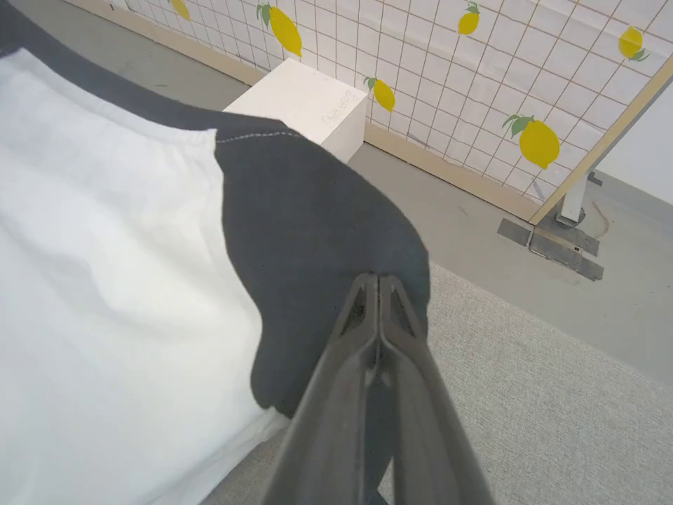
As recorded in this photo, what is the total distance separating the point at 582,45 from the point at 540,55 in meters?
0.06

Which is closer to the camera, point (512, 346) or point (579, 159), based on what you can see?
point (512, 346)

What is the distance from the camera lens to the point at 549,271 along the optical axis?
72.6 centimetres

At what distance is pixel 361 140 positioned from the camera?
87.6 centimetres

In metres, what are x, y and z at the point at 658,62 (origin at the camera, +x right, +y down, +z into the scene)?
(0.455, -0.270, 0.433)

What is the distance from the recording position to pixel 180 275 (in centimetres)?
19.1

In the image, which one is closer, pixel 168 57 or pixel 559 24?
pixel 559 24

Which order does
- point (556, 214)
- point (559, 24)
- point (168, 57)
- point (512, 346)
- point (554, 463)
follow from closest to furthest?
point (554, 463), point (512, 346), point (559, 24), point (556, 214), point (168, 57)

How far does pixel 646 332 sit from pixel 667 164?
36.7 cm

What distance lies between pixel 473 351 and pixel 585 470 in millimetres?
116

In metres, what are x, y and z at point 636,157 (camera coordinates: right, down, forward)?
(0.669, -0.212, 0.702)

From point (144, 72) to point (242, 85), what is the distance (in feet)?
0.95

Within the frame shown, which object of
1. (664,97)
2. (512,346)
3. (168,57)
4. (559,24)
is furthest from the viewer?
(168,57)

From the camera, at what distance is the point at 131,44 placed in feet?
3.52

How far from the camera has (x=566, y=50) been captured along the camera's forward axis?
491mm

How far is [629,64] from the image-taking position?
0.46 m

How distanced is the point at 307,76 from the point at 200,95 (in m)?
0.35

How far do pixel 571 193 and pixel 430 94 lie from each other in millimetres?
390

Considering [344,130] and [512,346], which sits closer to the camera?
[512,346]

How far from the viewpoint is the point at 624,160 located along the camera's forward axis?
2.376 ft

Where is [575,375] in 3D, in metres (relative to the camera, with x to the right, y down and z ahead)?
(0.208, 0.108, 0.283)

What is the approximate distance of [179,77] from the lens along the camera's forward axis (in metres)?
1.00

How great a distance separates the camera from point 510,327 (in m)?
0.30
